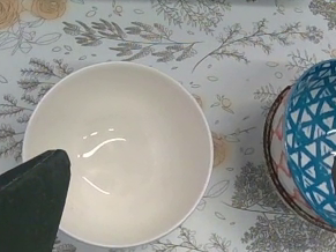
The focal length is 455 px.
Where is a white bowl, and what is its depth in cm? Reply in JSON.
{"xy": [119, 153], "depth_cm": 33.6}
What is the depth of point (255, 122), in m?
0.375
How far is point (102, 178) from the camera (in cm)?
33.1
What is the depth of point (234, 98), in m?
0.377
